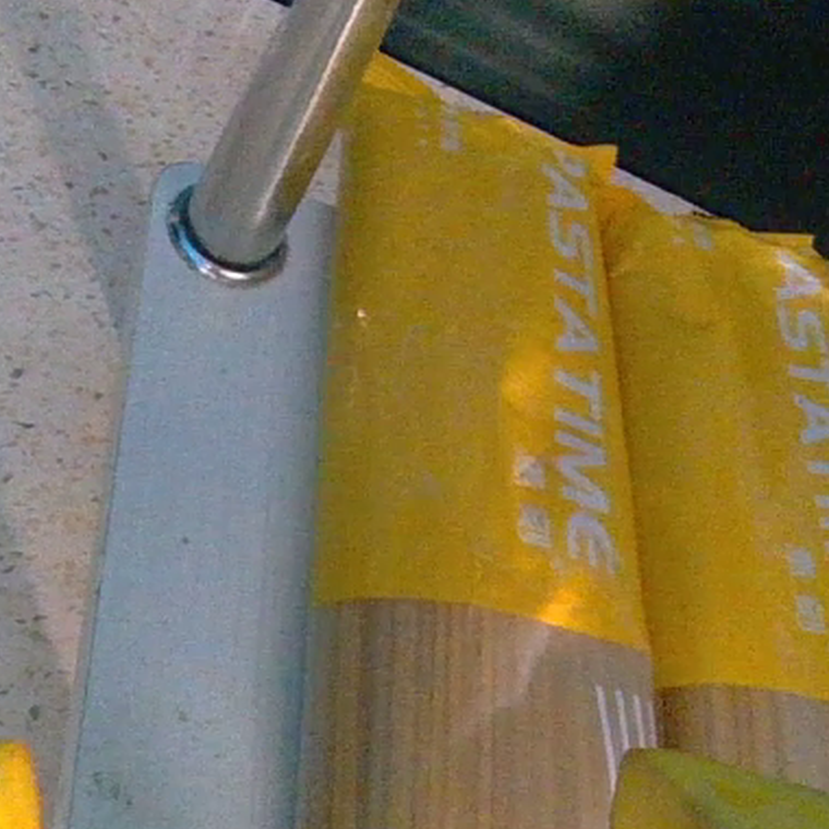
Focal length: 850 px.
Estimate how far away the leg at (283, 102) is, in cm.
16.8
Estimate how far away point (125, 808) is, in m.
0.155
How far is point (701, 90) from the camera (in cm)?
36.7
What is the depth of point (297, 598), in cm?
18.1
